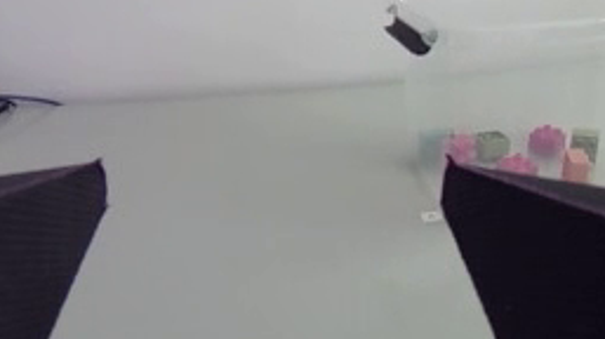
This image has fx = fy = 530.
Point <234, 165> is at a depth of 59 cm.
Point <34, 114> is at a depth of 75 cm.
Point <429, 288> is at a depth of 39 cm.
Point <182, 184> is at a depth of 55 cm.
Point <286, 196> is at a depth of 53 cm.
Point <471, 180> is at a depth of 10 cm.
